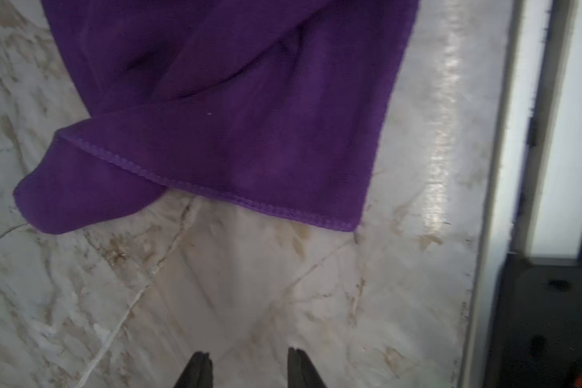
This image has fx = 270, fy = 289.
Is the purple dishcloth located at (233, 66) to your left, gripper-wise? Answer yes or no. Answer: yes
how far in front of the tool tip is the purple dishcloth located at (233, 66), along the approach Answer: 4.1 inches
